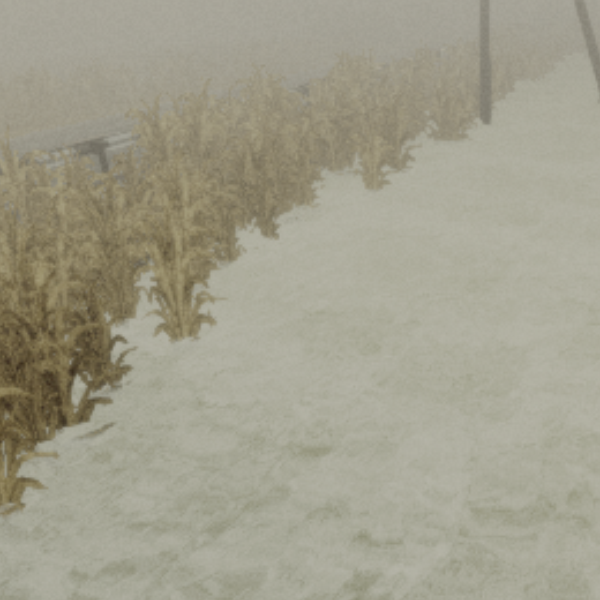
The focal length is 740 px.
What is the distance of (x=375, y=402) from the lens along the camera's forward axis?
24.9 feet

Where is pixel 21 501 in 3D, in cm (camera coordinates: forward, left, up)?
(679, 228, -171)

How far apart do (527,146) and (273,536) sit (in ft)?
54.2

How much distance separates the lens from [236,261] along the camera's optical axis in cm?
1143

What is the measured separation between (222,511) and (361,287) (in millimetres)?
5101

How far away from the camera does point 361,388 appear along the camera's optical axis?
25.9 ft

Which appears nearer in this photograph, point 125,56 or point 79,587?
point 79,587

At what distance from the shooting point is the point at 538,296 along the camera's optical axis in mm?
9714

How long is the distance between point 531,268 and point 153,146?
22.2 ft

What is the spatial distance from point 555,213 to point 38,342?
9.85m

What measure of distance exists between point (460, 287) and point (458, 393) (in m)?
3.09

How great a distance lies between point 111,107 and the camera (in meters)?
31.3

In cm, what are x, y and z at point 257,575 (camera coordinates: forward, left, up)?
(548, 27, -200)

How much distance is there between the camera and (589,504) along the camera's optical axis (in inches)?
221

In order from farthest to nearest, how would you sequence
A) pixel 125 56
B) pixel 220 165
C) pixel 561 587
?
pixel 125 56, pixel 220 165, pixel 561 587

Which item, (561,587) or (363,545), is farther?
(363,545)

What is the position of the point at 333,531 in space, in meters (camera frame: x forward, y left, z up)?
(5.80, -0.30, -1.81)

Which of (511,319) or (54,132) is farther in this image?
(54,132)

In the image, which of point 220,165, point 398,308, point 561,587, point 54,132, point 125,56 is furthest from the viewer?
point 125,56

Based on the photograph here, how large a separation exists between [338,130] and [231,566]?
1243cm

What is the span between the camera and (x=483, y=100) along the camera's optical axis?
69.4ft

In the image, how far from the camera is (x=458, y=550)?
538cm

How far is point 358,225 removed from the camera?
1379 centimetres
